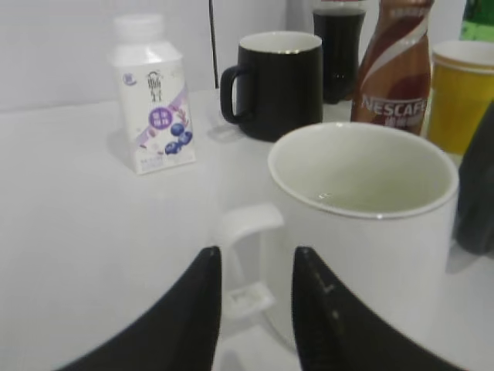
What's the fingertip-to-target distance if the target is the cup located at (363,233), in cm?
approximately 4.7 cm
